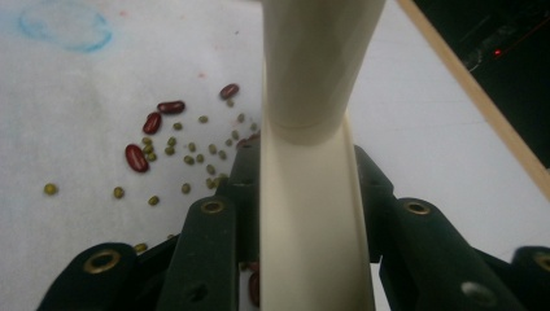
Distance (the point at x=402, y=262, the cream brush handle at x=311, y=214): 2.5cm
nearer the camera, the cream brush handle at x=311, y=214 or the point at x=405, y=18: The cream brush handle at x=311, y=214
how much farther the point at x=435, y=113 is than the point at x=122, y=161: 13.9cm
